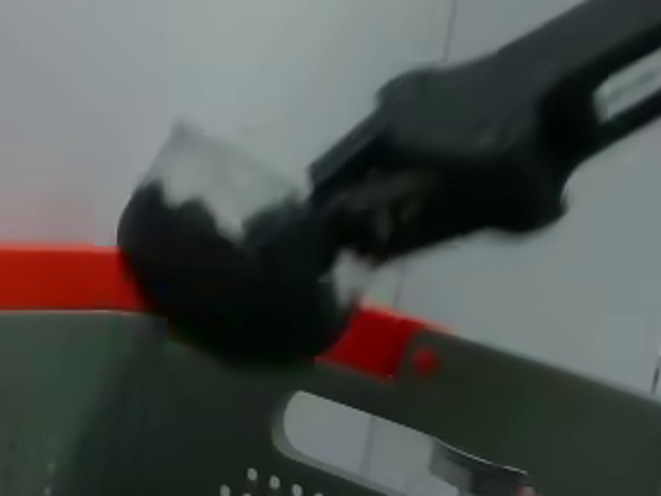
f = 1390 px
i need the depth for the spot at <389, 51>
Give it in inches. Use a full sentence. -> The range from the camera to the spot at <389, 51> is 26.6 in.
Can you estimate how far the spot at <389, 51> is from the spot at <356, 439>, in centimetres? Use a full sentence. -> The direct distance between the spot at <356, 439> and the spot at <389, 51> works out to 20.2 cm.
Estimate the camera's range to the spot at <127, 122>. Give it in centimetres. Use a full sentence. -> The range from the camera to the spot at <127, 122> is 55.4 cm.
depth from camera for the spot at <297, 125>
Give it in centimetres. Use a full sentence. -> The spot at <297, 125> sits 63.5 cm from the camera.
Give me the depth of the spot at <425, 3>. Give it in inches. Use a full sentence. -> The range from the camera to the spot at <425, 3> is 27.1 in.
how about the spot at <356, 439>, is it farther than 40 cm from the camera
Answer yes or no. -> yes
